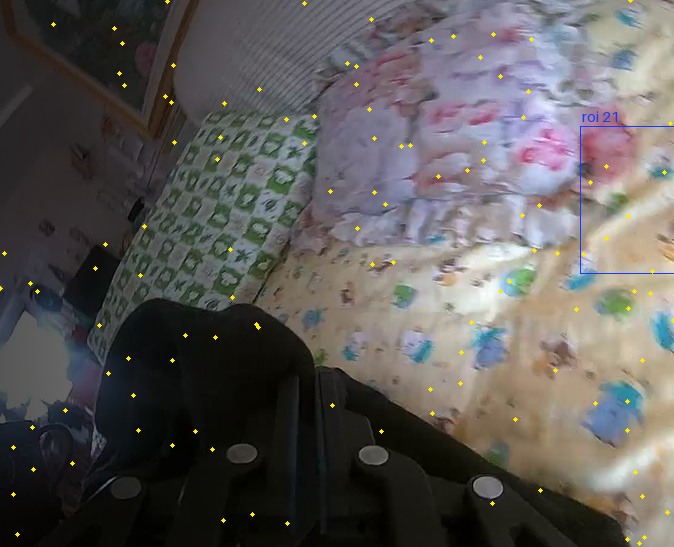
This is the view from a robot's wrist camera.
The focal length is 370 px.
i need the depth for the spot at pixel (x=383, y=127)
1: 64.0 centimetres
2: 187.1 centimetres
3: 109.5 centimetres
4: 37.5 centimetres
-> 4
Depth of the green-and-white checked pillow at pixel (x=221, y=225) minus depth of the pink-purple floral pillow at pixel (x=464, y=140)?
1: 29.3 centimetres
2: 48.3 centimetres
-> 1
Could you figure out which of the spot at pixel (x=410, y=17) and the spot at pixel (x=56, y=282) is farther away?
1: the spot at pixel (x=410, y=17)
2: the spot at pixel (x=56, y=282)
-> 2
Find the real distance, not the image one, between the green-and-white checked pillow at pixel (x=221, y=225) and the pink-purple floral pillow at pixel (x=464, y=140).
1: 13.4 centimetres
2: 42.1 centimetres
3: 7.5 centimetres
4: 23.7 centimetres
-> 2
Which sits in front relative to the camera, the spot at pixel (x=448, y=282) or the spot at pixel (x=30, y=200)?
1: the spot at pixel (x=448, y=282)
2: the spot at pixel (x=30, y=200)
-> 1
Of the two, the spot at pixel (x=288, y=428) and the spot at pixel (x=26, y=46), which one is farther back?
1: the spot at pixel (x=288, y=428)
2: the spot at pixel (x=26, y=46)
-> 2
